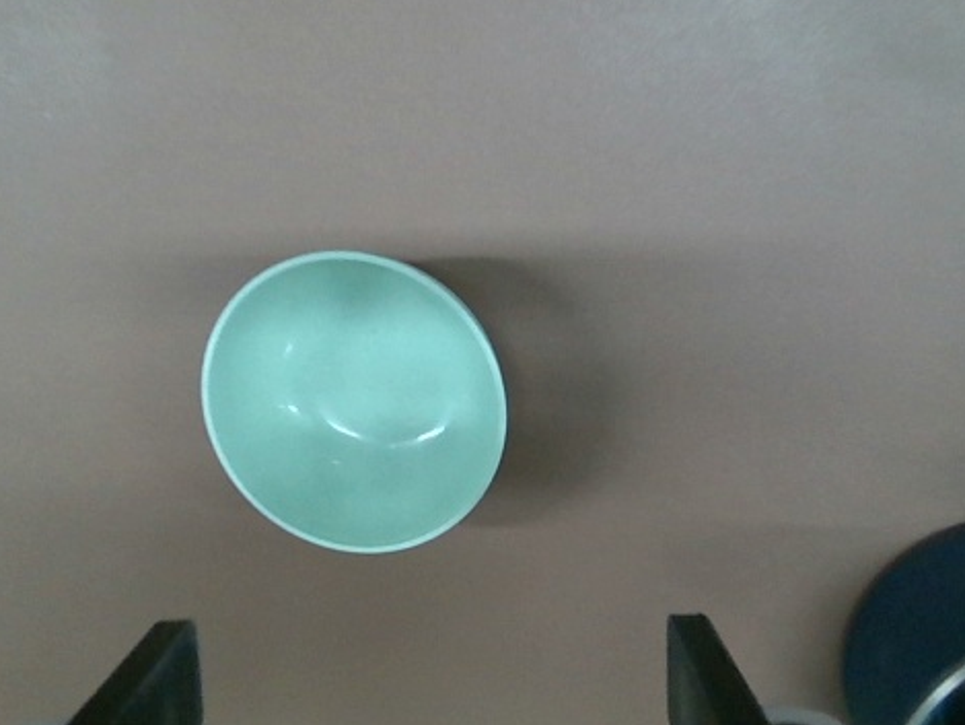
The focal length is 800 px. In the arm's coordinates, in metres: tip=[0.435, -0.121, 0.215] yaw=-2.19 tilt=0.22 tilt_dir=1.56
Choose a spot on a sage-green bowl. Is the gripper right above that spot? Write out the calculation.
Sage-green bowl: pixel (352, 394)
Where the gripper would land: (546, 353)
Offset right in the image ~ -0.097 m
Offset up in the image ~ -0.025 m
Image right, in the arm's axes = (cos(yaw), sin(yaw)) = (cos(-2.19), sin(-2.19)) = (-0.580, -0.814)
Image up, in the arm's axes = (-sin(yaw), cos(yaw)) = (0.814, -0.580)
Move = offset right * image right + offset up * image up = -0.097 * (-0.580, -0.814) + (-0.025) * (0.814, -0.580) = (0.036, 0.093) m
Goal = tip + move = (0.435, -0.121) + (0.036, 0.093) = (0.471, -0.028) m
Distance to move = sqrt(0.036**2 + 0.093**2) = 0.100 m
Lined up (within 0.02 m)? 0.100 >= 0.02, so no
